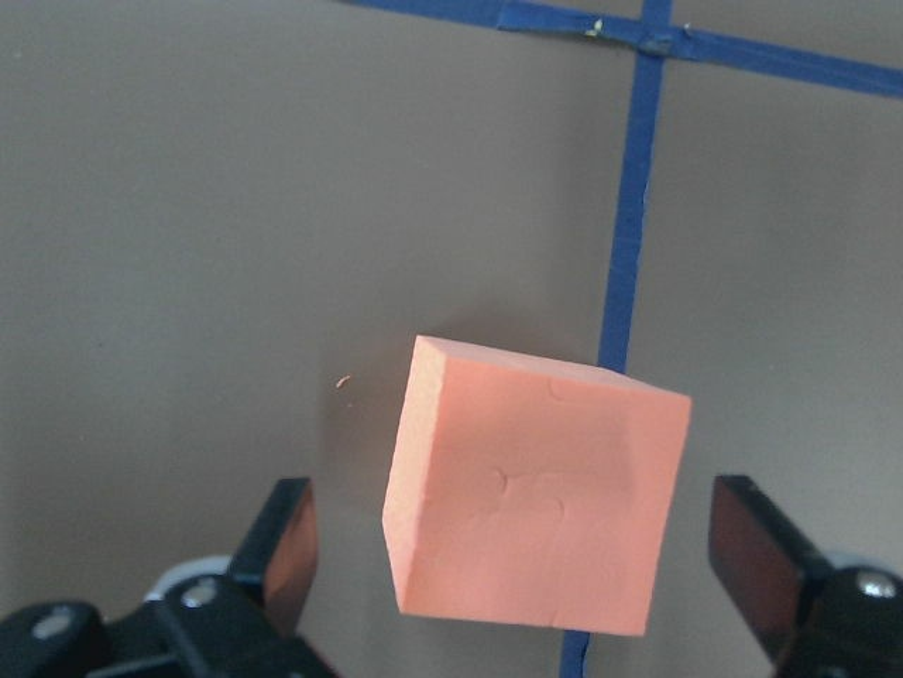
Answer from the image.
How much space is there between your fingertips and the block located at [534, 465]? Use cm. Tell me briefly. The straight-line distance between the gripper tips and the block located at [534, 465] is 1.4 cm.
